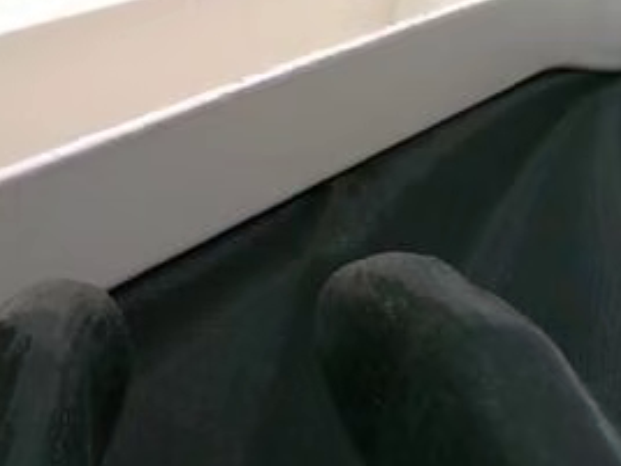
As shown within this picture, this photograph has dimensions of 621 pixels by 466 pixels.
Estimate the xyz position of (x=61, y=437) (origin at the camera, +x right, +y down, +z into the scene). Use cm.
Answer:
(-1.8, 1.5, 6.6)

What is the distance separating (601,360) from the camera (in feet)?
0.568

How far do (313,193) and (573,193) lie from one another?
6.0 centimetres

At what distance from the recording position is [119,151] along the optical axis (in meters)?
0.146

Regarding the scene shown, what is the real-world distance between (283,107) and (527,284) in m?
0.058

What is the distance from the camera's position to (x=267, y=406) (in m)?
0.146

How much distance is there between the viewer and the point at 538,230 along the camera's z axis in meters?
0.209

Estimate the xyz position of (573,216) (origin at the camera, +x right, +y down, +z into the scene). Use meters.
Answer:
(0.056, -0.004, 0.215)

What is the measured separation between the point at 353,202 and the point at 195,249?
4.1 centimetres

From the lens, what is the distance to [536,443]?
6.8cm

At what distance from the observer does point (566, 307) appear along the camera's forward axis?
18.6cm

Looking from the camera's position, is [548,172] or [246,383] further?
[548,172]

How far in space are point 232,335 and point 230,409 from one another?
0.060ft

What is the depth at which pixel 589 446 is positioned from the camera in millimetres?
68

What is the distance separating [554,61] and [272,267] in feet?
0.457

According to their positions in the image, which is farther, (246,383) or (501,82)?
(501,82)

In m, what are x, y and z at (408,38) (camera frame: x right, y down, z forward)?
(0.021, -0.044, 0.217)

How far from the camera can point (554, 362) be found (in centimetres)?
7.7

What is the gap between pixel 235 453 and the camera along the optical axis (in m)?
0.137

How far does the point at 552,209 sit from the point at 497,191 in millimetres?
12
